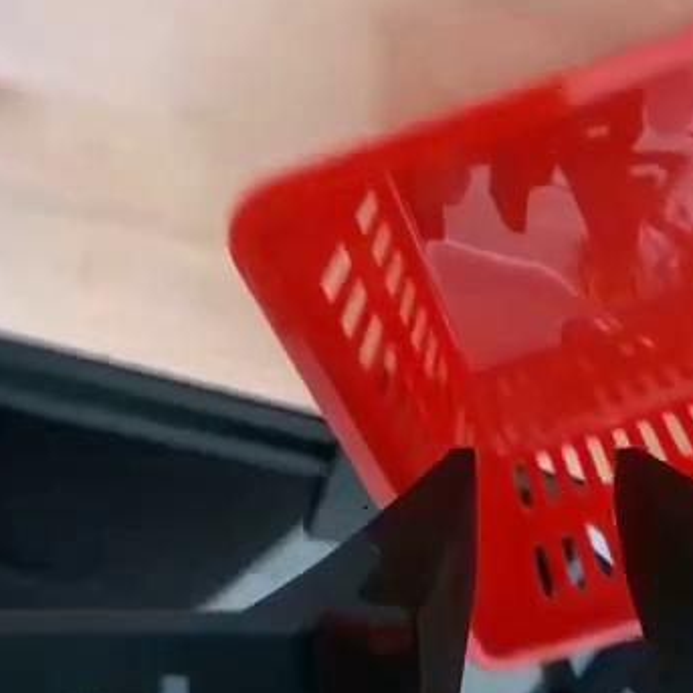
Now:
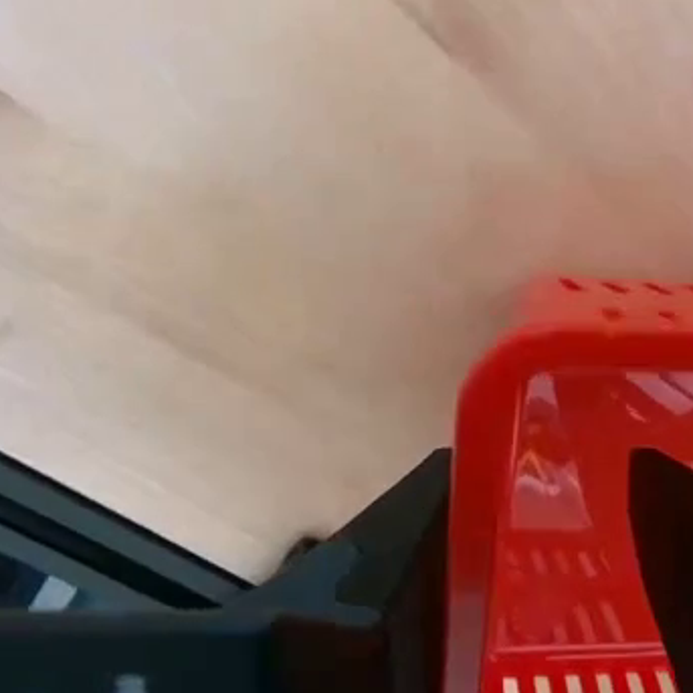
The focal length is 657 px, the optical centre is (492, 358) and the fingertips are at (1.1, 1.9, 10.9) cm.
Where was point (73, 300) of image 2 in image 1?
[121, 228]
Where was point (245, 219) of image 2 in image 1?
[218, 124]
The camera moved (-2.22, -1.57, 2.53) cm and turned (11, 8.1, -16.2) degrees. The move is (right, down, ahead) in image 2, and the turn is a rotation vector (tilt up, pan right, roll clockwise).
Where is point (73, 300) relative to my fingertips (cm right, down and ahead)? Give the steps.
In image 1: (121, 228)
Lens distortion: small
Without the rotation = (121, 228) rotated by (-11, -8.1, 16.2) degrees = (43, 232)
Shift in y = 232 - 300 = -68 px
Pixels from centre = 232 - 358 = -126 px
Depth = (focal length × move down - pixels from centre × move ahead) / shift = (657 × (-1.57) - (-126) × 2.53) / (-68) = (-1031.49 - (-318.78)) / (-68) = -712.71 / (-68) = 10.5 cm
Right of the camera = (x - centre x) × depth / focal length = (73 - 492) × 10.5 / 657 = -6.7 cm
Down from the camera = (y - centre y) × depth / focal length = (300 - 358) × 10.5 / 657 = -0.9 cm
From the fingertips = (right, down, depth) - fingertips = (-6.7, -0.9, 10.5) - (1.1, 1.9, 10.9) = (-7.8, -2.8, -0.4) cm
Is that point where the fingertips would close? no
